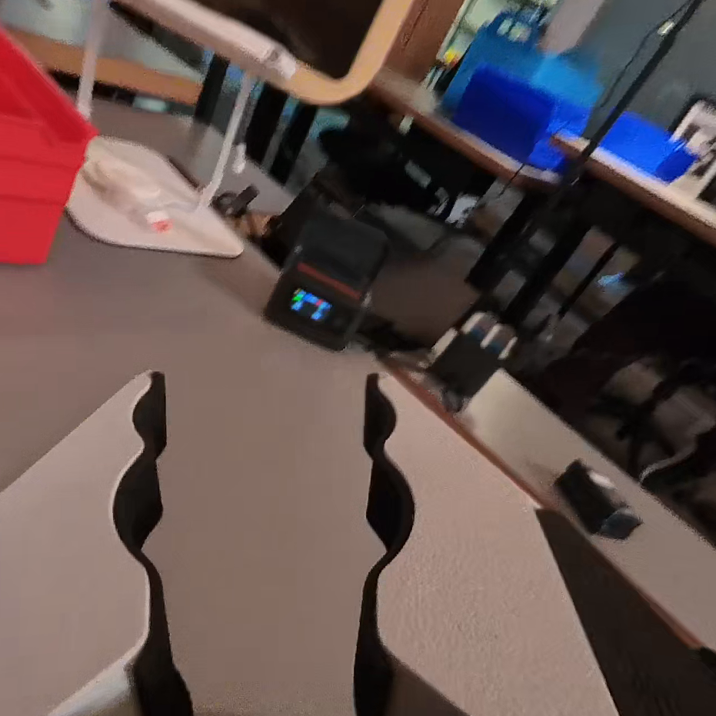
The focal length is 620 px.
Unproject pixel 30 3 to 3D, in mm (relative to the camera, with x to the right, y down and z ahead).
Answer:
(-430, -449, 808)

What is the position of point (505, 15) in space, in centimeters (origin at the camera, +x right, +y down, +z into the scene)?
(42.6, -103.0, 217.2)

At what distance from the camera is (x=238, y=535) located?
310 mm

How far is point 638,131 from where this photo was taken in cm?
191.0

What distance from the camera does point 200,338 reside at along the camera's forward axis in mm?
449

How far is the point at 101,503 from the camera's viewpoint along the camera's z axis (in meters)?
0.087

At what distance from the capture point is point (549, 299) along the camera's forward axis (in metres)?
3.459

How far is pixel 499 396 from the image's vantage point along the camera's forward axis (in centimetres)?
62.8

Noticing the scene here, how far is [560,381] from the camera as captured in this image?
7.514 feet

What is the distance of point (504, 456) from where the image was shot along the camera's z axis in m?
0.530

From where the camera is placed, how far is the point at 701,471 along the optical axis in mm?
2350

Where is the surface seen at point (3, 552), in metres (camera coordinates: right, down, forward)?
(-0.049, 0.027, 0.076)
